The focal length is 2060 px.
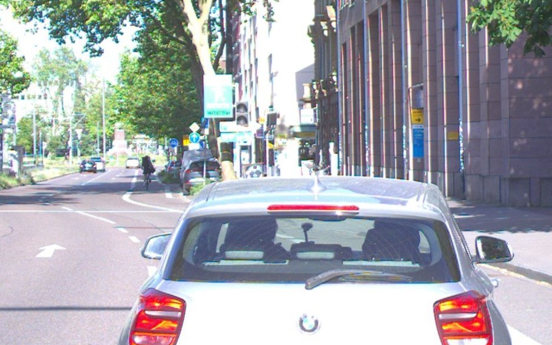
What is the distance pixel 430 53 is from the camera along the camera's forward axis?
74.3 m

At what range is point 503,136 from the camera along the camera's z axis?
55.7 meters

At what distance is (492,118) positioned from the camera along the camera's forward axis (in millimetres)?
59352

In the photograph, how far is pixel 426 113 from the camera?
244 ft

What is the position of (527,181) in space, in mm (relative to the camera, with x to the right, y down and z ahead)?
(6339, 243, 51857)

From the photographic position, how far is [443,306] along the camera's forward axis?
837cm

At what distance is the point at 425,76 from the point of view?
74.7m

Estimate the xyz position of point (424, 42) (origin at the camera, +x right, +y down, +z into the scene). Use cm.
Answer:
(539, -466, 7453)

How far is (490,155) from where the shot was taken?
59.4 meters

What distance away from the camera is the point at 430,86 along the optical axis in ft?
244

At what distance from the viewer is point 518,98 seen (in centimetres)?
5563
